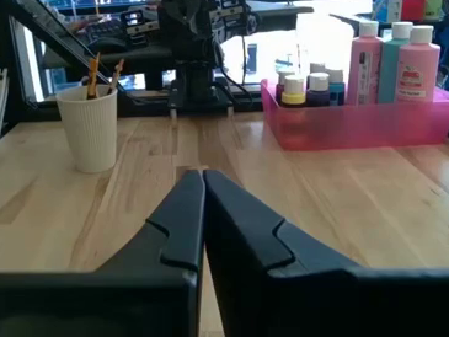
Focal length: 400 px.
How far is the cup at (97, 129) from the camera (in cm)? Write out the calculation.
Actual span ≈ 6.9 cm
Endpoints: (64, 129), (116, 129)
Apparent span = 116 - 64 = 52 px
Depth = focal length · actual span / apparent span = 400 · 6.9 / 52 = 53.1 cm
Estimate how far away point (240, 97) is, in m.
0.78
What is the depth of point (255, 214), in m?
0.08
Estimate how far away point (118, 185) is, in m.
0.52
